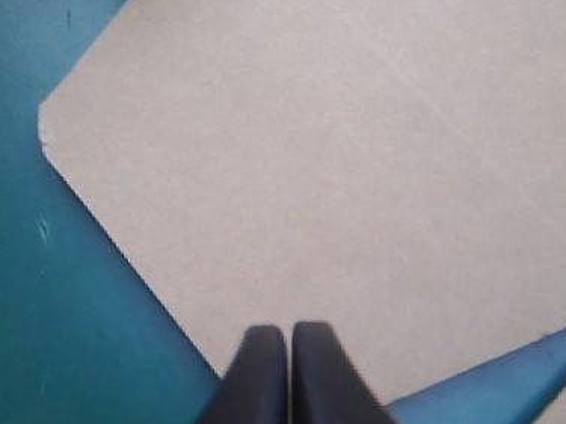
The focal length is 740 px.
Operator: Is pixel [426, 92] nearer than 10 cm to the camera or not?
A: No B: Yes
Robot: A
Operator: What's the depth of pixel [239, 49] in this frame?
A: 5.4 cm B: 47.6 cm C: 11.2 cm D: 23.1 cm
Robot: D
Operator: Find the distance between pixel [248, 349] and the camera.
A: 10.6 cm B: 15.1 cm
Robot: A
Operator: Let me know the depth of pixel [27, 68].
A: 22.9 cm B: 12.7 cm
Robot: A
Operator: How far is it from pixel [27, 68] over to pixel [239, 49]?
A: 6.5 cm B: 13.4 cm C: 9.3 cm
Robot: A
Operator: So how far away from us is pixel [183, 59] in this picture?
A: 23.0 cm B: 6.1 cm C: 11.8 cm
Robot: A
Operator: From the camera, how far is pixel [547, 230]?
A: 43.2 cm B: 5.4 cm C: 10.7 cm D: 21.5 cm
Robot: D
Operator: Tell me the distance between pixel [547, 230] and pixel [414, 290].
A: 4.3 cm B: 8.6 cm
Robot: A
